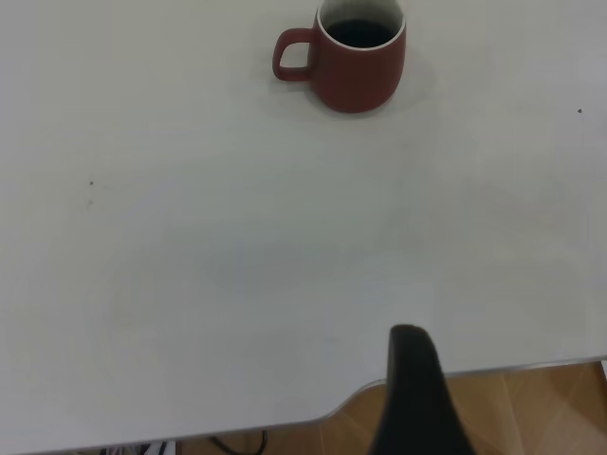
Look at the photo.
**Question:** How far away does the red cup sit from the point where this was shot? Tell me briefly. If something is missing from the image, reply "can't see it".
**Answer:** Maybe 50.9 centimetres.

